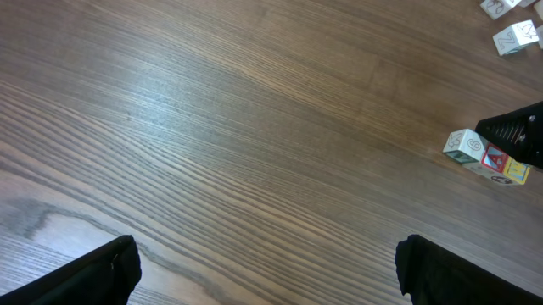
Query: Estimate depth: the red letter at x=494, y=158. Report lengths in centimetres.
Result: 32.7
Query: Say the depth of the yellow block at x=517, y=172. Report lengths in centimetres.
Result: 32.8
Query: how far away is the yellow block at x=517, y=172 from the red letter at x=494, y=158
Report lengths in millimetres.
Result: 33
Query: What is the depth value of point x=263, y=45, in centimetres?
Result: 35.5
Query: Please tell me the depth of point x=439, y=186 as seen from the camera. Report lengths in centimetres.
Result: 34.8
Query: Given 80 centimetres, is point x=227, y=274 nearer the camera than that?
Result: Yes.
